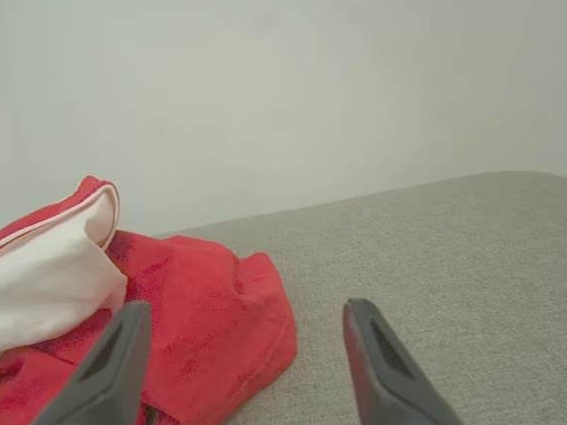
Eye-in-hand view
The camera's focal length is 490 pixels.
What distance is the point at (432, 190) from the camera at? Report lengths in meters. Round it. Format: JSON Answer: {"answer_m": 0.48}
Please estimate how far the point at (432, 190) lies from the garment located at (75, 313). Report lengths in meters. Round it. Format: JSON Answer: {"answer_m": 0.36}
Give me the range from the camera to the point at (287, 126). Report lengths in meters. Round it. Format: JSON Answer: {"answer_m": 0.62}
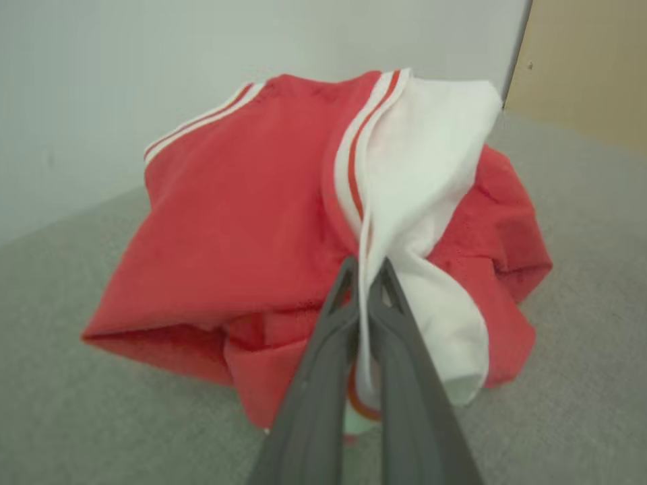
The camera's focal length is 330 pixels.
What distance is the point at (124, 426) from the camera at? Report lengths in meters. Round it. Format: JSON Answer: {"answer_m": 0.14}
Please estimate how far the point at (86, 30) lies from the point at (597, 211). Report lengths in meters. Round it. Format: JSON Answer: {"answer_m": 0.53}
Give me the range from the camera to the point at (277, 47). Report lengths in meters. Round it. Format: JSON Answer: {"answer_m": 0.50}
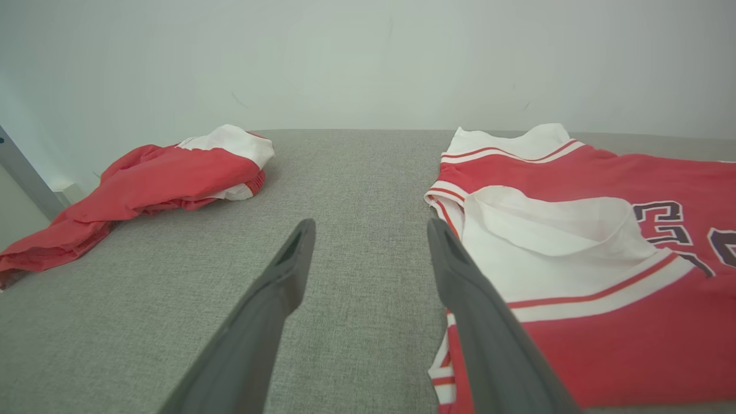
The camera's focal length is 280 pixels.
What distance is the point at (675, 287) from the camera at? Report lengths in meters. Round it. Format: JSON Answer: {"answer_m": 0.15}
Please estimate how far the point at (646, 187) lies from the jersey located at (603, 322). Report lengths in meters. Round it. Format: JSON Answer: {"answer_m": 0.17}
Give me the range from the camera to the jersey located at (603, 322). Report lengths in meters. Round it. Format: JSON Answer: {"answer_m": 0.15}
